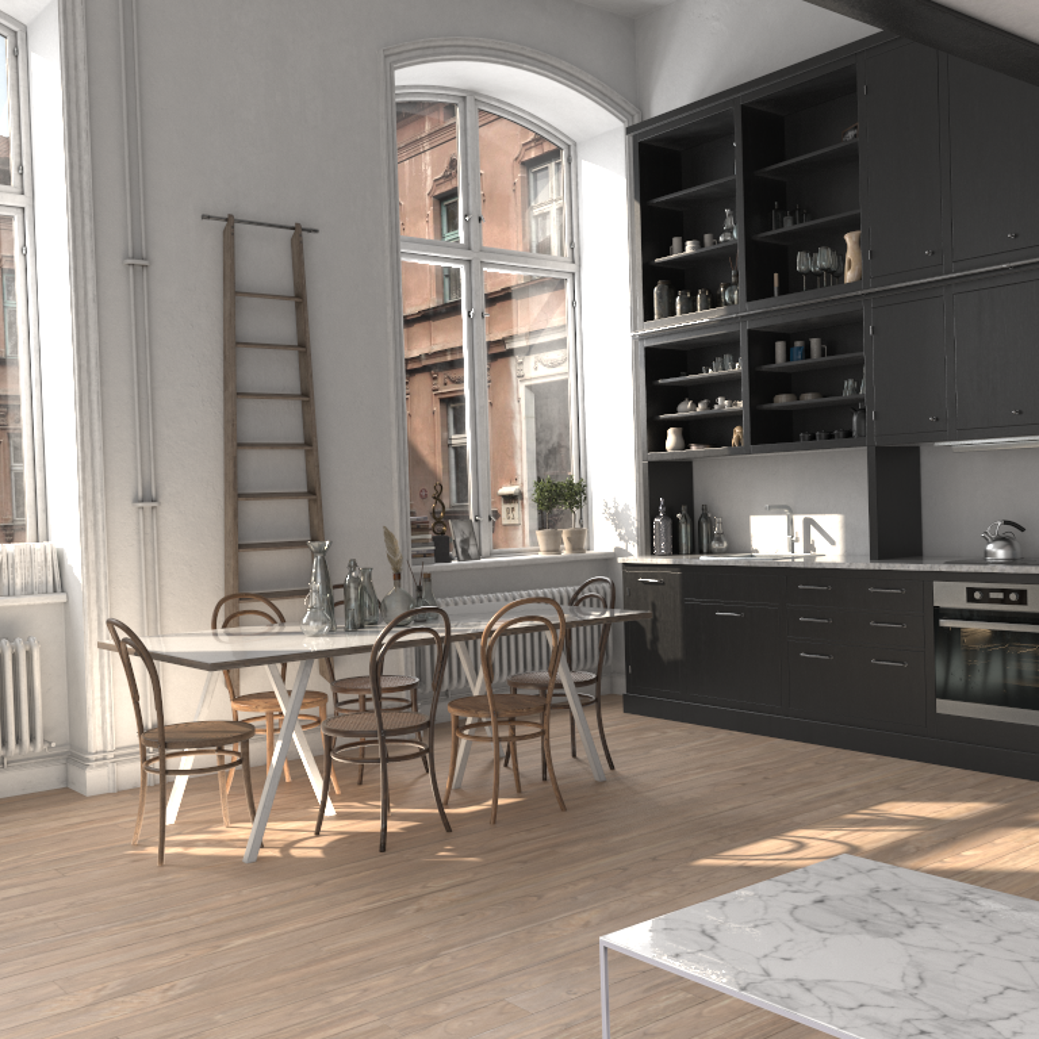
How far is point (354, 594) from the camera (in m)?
5.204
